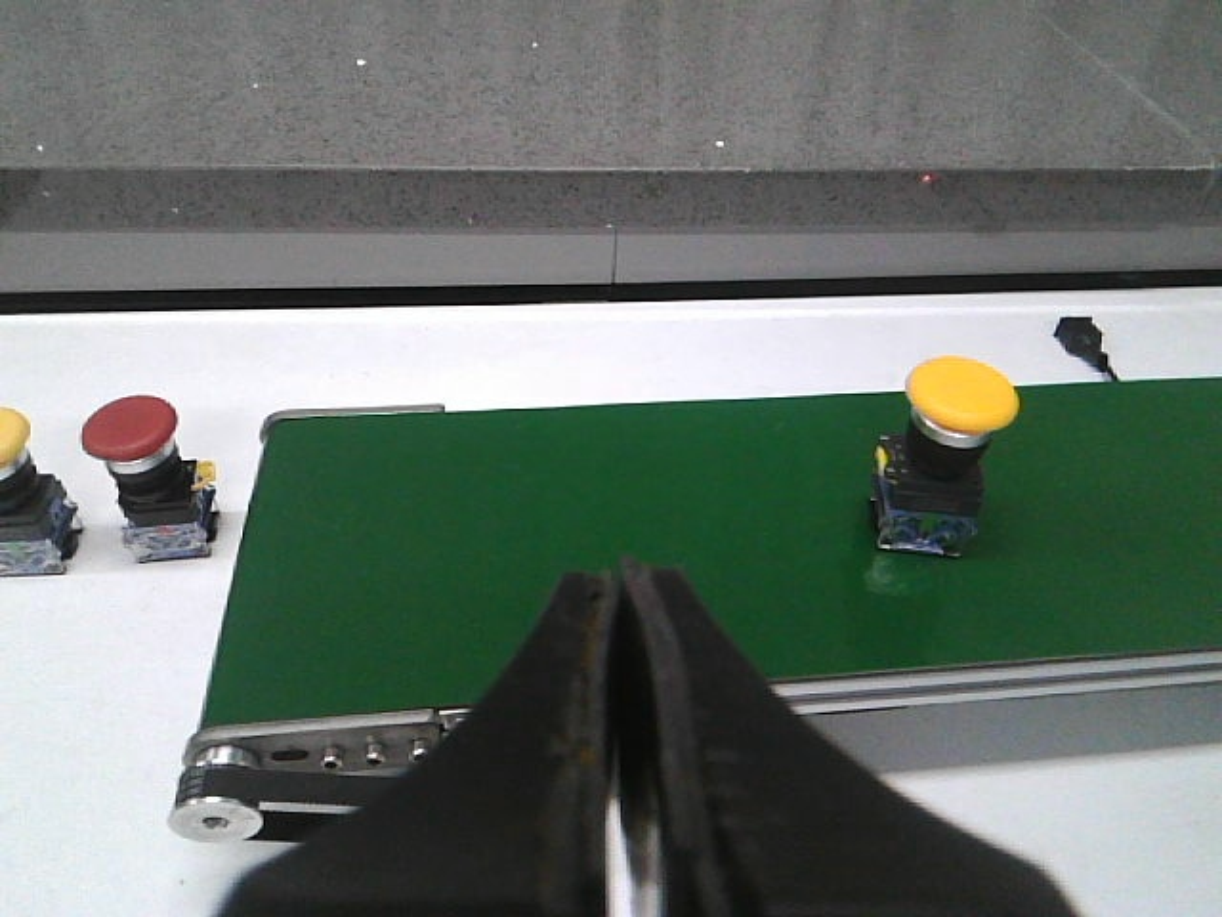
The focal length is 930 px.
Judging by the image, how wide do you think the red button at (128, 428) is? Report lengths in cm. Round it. 4 cm
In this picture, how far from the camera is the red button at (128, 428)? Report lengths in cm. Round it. 40 cm
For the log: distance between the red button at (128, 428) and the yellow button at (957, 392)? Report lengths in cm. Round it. 34 cm
